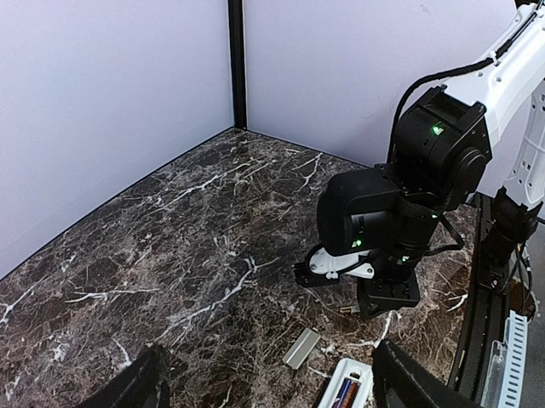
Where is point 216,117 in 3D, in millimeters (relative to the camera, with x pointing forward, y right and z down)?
(847, -147, -264)

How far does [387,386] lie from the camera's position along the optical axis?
0.08 metres

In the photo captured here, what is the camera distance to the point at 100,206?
586mm

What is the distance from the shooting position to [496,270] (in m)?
0.40

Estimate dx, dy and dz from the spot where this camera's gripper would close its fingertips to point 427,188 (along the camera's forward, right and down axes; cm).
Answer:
(12.6, 13.2, -6.8)

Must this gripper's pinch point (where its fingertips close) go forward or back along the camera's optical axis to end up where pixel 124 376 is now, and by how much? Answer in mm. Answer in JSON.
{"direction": "back", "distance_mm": 25}

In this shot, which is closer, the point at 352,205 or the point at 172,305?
the point at 352,205

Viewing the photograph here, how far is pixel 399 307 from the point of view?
29.2 cm

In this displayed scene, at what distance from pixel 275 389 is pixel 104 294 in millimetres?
296

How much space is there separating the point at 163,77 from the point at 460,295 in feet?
2.51

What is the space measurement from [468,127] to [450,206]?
0.230 ft

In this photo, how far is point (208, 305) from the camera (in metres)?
0.39

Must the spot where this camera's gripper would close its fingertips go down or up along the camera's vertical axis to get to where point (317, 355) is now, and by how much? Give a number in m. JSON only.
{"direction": "down", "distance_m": 0.136}

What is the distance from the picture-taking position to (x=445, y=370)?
29.2cm

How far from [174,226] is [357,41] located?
58.1cm

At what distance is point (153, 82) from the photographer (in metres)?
0.62

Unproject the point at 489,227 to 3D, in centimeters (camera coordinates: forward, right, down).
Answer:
(48.7, 46.9, 4.6)

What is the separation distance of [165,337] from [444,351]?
382mm

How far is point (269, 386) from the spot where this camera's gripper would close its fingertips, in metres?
0.27

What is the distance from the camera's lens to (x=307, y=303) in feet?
1.29

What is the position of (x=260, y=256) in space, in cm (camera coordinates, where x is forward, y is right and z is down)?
(46.8, -0.9, 8.3)

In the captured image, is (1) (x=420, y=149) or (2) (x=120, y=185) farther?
(2) (x=120, y=185)

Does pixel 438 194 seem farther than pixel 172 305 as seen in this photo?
No

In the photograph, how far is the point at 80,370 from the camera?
0.30m

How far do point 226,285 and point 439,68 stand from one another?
61.4 cm

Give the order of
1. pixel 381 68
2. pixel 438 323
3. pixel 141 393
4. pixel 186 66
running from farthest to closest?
pixel 186 66, pixel 381 68, pixel 438 323, pixel 141 393

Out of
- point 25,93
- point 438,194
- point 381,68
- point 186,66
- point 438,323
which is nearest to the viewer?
point 438,194
